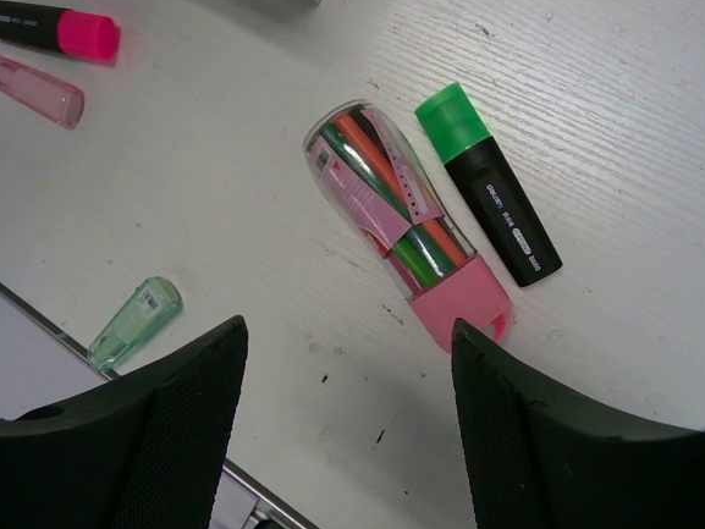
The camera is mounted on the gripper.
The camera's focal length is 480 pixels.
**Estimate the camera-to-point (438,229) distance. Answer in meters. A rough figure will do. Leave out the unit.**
0.22

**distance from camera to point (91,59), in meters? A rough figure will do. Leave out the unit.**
0.31

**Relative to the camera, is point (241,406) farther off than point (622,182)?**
Yes.

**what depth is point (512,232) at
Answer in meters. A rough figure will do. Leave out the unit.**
0.23

